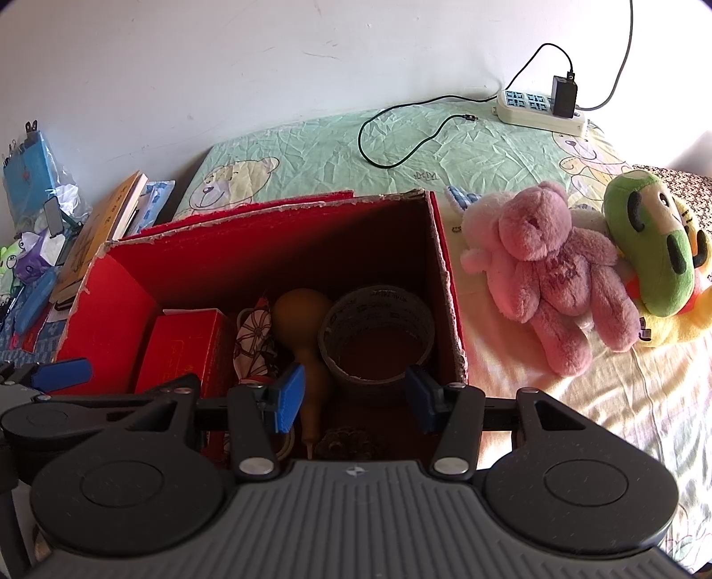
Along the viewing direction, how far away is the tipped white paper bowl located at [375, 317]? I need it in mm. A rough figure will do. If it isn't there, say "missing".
missing
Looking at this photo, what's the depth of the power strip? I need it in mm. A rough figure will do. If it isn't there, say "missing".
~442 mm
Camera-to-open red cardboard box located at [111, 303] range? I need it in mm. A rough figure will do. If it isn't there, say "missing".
~250 mm
